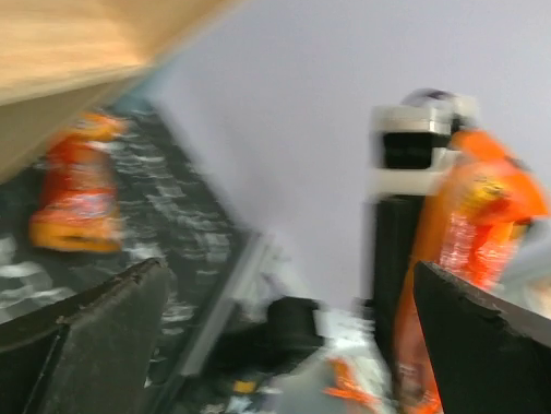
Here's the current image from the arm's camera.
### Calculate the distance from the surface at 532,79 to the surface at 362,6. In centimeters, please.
28.4

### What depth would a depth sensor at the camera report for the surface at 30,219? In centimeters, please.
42.9

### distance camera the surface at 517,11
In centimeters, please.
59.6

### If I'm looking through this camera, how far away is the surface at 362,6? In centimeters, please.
63.5

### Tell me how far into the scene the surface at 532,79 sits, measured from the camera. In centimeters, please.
63.3

